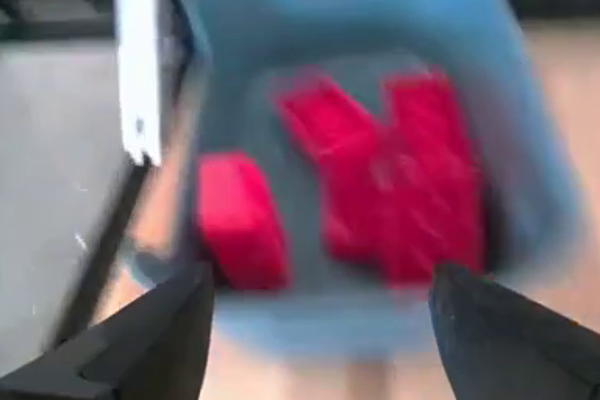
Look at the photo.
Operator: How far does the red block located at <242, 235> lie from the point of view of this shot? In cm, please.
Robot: 17.6
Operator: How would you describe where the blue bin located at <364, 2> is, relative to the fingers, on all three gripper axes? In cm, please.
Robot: 3.7 to the right, 5.9 up, 19.9 forward
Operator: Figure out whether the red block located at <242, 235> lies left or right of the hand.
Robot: left
